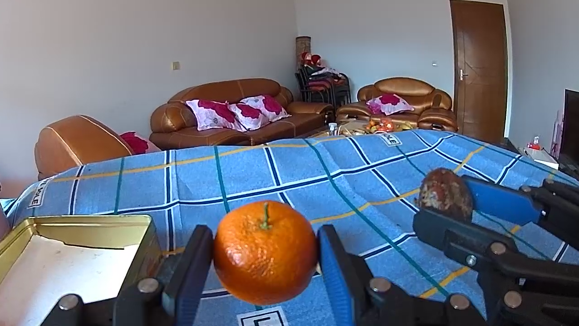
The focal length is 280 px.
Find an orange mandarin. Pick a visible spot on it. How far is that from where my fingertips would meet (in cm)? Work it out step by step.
Where the fingertips would meet: at (263, 233), depth: about 13.1 cm
Orange mandarin: at (265, 252), depth: about 10.1 cm
Ahead = object depth - fingertip depth = 10.1 - 13.1 = -3.0 cm
Right of the fingertips: about 0.1 cm
Down from the fingertips: about -0.1 cm
Straight-line distance = sqrt(ahead^2 + right^2 + down^2) = sqrt((-3.0)^2 + 0.1^2 + (-0.1)^2) = 3.0 cm
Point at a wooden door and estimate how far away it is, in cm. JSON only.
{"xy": [481, 68], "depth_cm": 291.5}
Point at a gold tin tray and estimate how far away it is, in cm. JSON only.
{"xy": [90, 224], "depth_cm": 26.7}
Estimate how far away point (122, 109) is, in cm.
234.6
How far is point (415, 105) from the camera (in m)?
3.08
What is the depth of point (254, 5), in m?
3.49
